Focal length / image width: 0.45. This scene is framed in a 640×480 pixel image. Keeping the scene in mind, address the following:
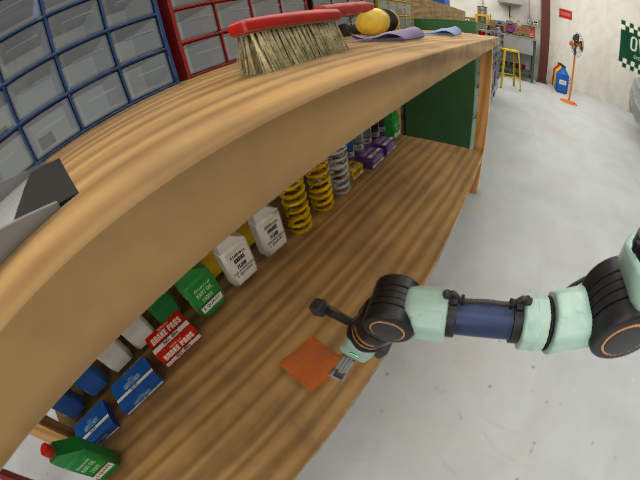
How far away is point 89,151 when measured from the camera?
0.176m

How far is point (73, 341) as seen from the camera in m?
0.069

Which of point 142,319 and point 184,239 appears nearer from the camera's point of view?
point 184,239

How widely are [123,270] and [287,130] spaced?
9.3 cm

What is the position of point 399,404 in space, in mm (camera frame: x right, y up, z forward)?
(252, -521, 775)

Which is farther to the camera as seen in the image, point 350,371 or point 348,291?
point 348,291

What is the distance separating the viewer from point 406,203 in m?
1.064

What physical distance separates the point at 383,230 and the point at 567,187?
1.587 m

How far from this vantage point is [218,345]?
2.374 ft

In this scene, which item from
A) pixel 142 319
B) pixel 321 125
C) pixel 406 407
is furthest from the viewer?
pixel 142 319

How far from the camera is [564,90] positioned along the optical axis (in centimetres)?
323.9

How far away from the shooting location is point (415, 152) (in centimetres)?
137.1

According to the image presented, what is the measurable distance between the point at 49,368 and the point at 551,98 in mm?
5281

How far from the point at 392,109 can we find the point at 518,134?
2716mm

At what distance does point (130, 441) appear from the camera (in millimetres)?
505

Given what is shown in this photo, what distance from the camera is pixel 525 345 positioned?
0.844ft

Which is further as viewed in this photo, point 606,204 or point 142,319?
point 606,204

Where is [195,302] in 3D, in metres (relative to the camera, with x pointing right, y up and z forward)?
(-0.350, -0.176, 0.736)

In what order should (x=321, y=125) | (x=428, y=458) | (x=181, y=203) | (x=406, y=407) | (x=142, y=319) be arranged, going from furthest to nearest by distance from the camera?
(x=142, y=319)
(x=406, y=407)
(x=428, y=458)
(x=321, y=125)
(x=181, y=203)

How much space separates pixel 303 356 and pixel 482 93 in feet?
4.537

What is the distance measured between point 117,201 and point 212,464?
0.679m

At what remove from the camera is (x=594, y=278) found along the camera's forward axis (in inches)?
8.69

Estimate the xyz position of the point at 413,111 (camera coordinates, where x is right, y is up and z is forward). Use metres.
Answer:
(0.620, 0.852, 1.690)
